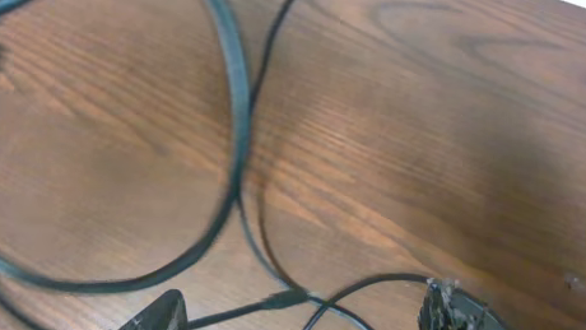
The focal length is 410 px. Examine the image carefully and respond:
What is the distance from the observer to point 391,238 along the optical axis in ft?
1.189

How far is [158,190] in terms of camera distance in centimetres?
38.0

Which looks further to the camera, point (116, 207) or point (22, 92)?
point (22, 92)

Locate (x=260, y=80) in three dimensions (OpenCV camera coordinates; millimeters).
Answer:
(-33, -85, 423)

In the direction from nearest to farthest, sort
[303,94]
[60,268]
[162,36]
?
[60,268]
[303,94]
[162,36]

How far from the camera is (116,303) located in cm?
34.2

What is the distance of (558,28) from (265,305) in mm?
424

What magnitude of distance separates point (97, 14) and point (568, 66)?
50.6 centimetres

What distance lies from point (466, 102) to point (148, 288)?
34.7 centimetres

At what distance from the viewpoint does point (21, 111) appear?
0.410 m

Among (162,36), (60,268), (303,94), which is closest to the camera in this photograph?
(60,268)

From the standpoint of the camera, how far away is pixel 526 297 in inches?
13.51

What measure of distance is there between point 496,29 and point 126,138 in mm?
402

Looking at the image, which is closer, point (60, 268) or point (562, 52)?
point (60, 268)

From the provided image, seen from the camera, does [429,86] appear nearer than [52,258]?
No

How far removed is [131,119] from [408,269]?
0.295 m

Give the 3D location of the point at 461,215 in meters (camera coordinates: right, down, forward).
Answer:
(0.153, 0.046, 0.370)

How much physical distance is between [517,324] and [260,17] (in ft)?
1.265

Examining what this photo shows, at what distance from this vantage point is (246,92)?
418 millimetres

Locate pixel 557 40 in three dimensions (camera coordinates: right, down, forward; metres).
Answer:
(0.285, -0.134, 0.444)

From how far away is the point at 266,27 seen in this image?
1.472 ft

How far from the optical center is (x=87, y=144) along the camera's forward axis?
1.302ft

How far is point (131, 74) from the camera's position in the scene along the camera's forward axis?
0.426m
